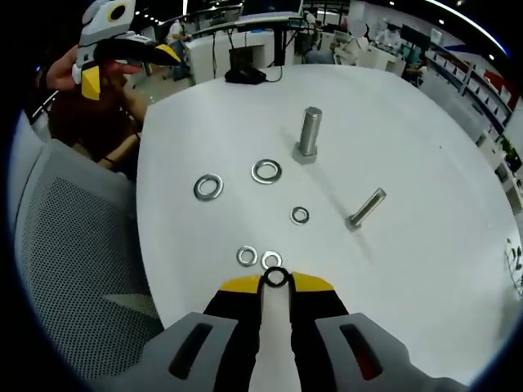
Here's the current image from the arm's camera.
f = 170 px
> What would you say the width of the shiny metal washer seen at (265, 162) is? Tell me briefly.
Around 34 mm, I'd say.
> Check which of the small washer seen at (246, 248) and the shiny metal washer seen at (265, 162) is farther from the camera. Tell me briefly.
It would be the shiny metal washer.
